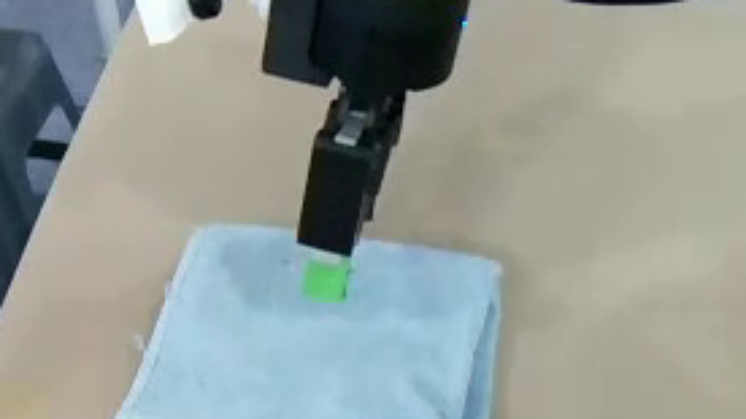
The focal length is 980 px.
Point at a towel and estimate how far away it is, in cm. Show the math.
Location: (336, 412)
Opposite edges: (140, 373), (491, 414)
Apparent size = √((491 − 140)² + (414 − 373)²) = 353 px
Actual size ≈ 19.1 cm
Distance from the camera = focal length × actual size ÷ apparent size = 980 × 19.1 ÷ 353 = 53.0 cm
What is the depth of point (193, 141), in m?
0.63
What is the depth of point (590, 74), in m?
0.68
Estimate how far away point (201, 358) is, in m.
0.53
